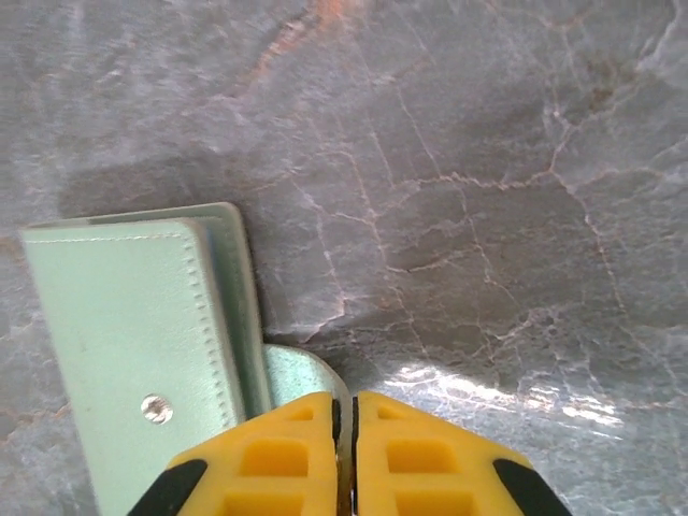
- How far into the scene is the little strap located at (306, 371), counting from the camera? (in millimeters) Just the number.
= 113
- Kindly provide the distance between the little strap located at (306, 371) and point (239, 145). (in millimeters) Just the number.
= 62
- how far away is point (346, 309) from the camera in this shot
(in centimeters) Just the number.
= 11.0
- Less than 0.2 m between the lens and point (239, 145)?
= yes
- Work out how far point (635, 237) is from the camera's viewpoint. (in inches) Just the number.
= 3.3
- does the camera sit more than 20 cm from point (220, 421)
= no
